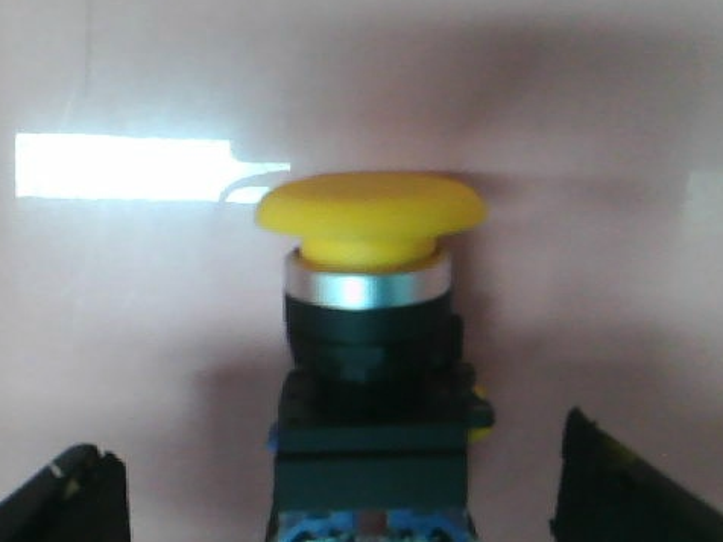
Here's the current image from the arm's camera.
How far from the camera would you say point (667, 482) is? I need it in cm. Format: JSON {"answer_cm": 9.6}
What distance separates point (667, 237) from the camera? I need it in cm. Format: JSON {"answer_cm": 15.2}
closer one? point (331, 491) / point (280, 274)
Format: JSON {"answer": "point (331, 491)"}
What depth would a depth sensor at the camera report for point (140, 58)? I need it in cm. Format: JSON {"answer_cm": 14.2}
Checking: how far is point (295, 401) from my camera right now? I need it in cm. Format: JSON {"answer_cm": 12.8}
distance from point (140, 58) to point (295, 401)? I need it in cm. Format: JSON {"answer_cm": 7.1}
